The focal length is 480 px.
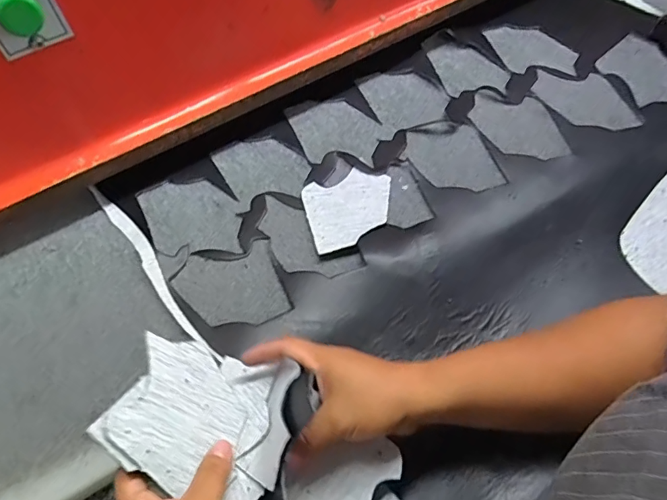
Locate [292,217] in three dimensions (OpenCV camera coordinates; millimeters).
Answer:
(-48, -38, 553)

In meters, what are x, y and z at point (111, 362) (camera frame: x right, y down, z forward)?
(-0.219, 0.111, 0.469)

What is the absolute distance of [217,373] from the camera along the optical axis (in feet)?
1.335

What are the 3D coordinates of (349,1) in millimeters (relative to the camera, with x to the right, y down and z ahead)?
(19, -295, 570)

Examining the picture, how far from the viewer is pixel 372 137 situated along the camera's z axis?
615mm

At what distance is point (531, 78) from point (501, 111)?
0.234 feet

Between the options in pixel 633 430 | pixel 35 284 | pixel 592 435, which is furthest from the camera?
pixel 35 284

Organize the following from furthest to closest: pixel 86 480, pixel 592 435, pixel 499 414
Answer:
1. pixel 86 480
2. pixel 499 414
3. pixel 592 435

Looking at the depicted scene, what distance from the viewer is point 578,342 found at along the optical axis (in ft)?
1.206

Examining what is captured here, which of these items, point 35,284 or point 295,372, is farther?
point 35,284

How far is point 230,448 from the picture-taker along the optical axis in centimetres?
36.9

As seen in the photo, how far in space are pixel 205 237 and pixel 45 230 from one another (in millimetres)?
191

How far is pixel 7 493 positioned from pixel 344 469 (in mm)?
296

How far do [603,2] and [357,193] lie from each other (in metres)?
0.478

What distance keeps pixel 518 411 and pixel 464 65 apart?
0.480 m

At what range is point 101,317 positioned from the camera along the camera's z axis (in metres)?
0.495

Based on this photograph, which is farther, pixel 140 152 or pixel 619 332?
pixel 140 152

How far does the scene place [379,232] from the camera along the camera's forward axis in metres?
0.531

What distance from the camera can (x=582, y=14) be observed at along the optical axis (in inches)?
28.40

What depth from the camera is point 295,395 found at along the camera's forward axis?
0.379m

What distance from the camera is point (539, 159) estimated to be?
58.2cm

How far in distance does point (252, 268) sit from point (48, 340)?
21.9 cm

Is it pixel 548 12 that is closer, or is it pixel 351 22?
pixel 351 22
